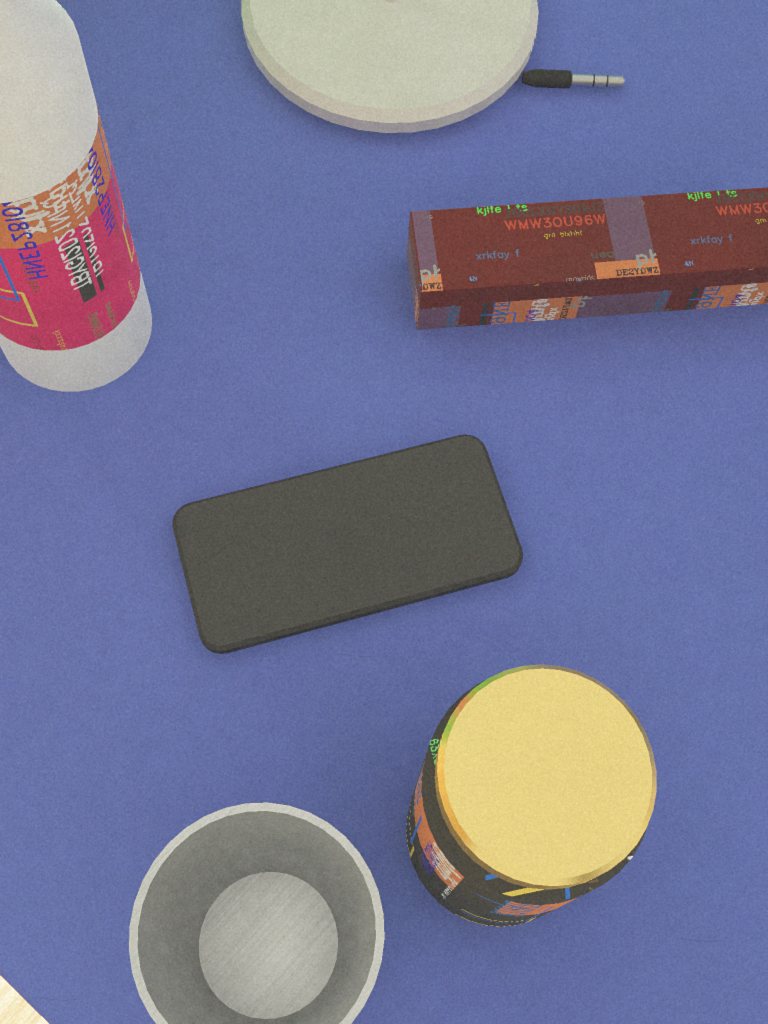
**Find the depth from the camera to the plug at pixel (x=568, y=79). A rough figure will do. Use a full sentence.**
The range from the camera to the plug at pixel (x=568, y=79) is 68 cm.

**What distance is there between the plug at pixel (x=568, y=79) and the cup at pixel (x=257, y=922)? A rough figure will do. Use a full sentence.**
The plug at pixel (x=568, y=79) and the cup at pixel (x=257, y=922) are 47 cm apart.

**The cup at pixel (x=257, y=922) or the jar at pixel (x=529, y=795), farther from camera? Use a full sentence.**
Of the cup at pixel (x=257, y=922) and the jar at pixel (x=529, y=795), the one farther from the camera is the cup.

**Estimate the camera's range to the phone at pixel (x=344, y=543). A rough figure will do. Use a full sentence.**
The camera's distance to the phone at pixel (x=344, y=543) comes out to 57 cm.

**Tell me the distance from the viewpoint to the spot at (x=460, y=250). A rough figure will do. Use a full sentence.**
The camera sees the spot at (x=460, y=250) at a depth of 60 cm.

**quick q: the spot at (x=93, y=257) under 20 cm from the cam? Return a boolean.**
False

